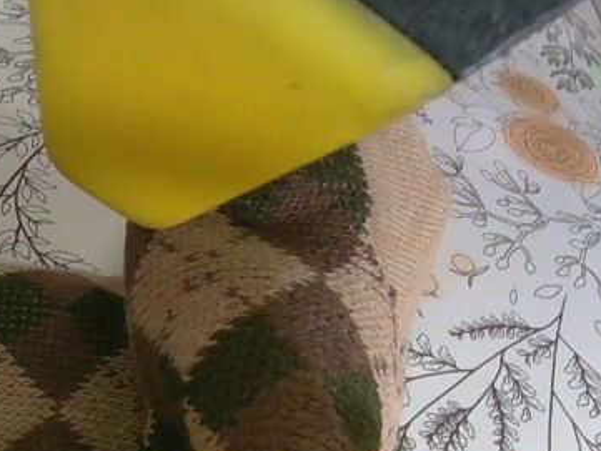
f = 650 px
Estimate the camera's range to point column 55, row 248. Answer in cm. No need to be exact. Approximately 14 centimetres.
Tell me if point column 17, row 59 is beyond 10 centimetres from the camera. yes
What depth would a depth sensor at the camera report for point column 337, row 157 in cm? No need to be exact. Approximately 10 centimetres.
What's the z-distance of point column 496, row 275 from the camera in cm? No need to be exact. That's 18 centimetres.
the depth at point column 327, row 273 in cm? No need to be exact. I'd say 9 centimetres.
Point column 600, row 195 or point column 157, row 257: which one is farther away from the camera? The farther one is point column 600, row 195.
